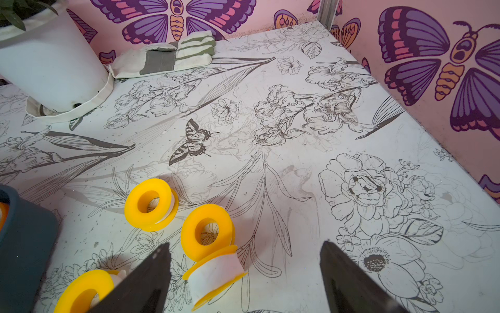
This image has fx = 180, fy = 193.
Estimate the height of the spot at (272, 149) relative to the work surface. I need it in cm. About 0.0 cm.
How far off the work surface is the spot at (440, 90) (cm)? About 1.6 cm.
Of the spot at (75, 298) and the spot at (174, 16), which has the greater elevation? The spot at (174, 16).
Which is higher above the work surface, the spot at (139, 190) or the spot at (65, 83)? The spot at (65, 83).
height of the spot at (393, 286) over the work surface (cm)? About 0.0 cm.
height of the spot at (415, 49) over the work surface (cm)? About 4.0 cm.
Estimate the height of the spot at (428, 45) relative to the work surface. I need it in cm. About 5.4 cm.
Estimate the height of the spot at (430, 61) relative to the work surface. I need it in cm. About 3.9 cm.
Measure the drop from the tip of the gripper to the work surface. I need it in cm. About 12.3 cm.
